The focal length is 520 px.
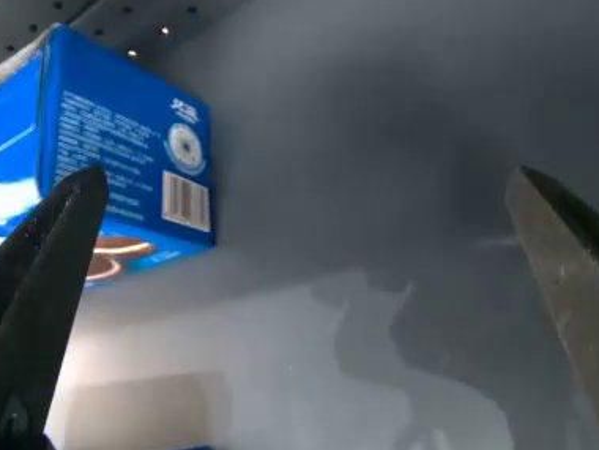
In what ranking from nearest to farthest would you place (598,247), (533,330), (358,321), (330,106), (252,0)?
(598,247) → (533,330) → (358,321) → (330,106) → (252,0)

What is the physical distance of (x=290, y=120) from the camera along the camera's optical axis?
241 mm

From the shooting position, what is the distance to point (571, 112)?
0.179 m

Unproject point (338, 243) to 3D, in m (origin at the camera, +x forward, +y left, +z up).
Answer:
(0.213, -0.016, -0.008)

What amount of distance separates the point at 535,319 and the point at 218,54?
0.670 ft

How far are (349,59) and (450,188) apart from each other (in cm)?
8.0

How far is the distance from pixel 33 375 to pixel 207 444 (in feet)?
0.509

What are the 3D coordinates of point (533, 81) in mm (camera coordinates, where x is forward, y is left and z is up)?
(188, -84, 52)

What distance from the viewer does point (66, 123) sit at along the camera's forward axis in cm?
18.8

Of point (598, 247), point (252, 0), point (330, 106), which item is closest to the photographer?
point (598, 247)

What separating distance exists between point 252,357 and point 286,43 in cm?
15.2

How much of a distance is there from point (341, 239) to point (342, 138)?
1.77 inches

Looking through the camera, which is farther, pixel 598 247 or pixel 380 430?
pixel 380 430

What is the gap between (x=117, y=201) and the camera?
201 millimetres

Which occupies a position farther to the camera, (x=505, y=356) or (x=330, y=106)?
(x=330, y=106)

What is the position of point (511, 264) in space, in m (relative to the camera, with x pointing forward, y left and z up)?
(0.177, -0.071, -0.013)

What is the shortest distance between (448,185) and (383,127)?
39mm

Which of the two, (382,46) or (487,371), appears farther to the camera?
(382,46)

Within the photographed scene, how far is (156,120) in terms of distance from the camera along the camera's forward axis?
0.761 ft

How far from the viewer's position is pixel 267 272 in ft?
0.748

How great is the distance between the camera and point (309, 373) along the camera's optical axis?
0.676 ft

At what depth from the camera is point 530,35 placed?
19.3 centimetres

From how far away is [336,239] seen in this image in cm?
21.4
